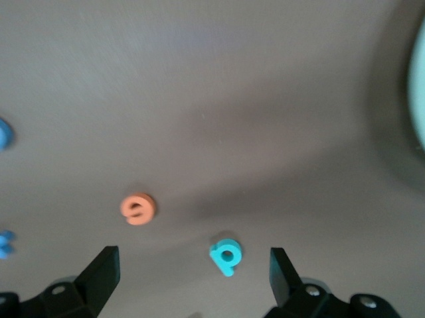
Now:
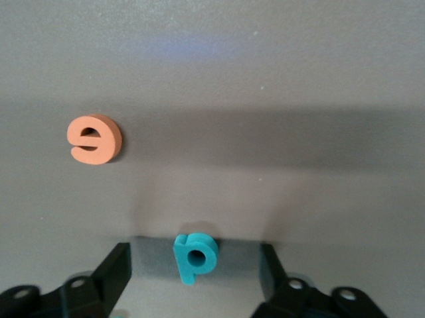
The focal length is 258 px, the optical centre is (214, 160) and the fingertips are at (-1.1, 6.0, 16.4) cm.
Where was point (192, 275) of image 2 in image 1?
[229, 268]
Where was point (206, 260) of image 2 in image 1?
[234, 255]
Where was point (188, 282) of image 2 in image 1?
[228, 274]
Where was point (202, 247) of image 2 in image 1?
[229, 247]
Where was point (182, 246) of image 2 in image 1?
[215, 251]
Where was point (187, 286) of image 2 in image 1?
[230, 278]
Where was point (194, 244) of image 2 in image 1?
[223, 247]
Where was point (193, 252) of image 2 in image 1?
[224, 252]
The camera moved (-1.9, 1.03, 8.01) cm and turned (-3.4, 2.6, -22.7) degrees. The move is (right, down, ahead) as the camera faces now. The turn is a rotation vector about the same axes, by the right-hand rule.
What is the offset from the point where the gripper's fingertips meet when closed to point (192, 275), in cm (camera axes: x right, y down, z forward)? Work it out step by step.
In image 1: (229, 268)
Lens distortion: small
Corrected for the turn = (229, 268) rotated by (3.4, -2.6, 22.7) degrees = (178, 246)
Disparity in y = 246 - 275 = -29 px
Pixels from centre = 246 - 160 = 86 px
Depth = (focal length × move down - pixels from centre × move ahead) / disparity = (258 × 1.03 - 86 × 8.01) / (-29) = (265.74 - 688.86) / (-29) = -423.12 / (-29) = 14.6 cm
Right of the camera = (x - centre x) × depth / focal length = (192 - 214) × 14.6 / 258 = -1.2 cm
Down from the camera = (y - centre y) × depth / focal length = (275 - 160) × 14.6 / 258 = 6.5 cm
Offset = (right, down, depth) - fingertips = (-1.2, 6.5, 14.6) - (-1.1, 6.0, 16.4) = (-0.1, 0.5, -1.8) cm
Is that point where the fingertips would close? yes
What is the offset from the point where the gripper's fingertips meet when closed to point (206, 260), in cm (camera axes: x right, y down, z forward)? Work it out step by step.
In image 1: (234, 255)
Lens distortion: small
Corrected for the turn = (234, 255) rotated by (3.4, -2.6, 22.7) degrees = (188, 236)
Disparity in y = 236 - 260 = -24 px
Pixels from centre = 236 - 160 = 76 px
Depth = (focal length × move down - pixels from centre × move ahead) / disparity = (258 × 1.03 - 76 × 8.01) / (-24) = (265.74 - 608.76) / (-24) = -343.02 / (-24) = 14.3 cm
Right of the camera = (x - centre x) × depth / focal length = (206 - 214) × 14.3 / 258 = -0.4 cm
Down from the camera = (y - centre y) × depth / focal length = (260 - 160) × 14.3 / 258 = 5.5 cm
Offset = (right, down, depth) - fingertips = (-0.4, 5.5, 14.3) - (-1.1, 6.0, 16.4) = (0.7, -0.5, -2.1) cm
Is that point where the fingertips would close? yes
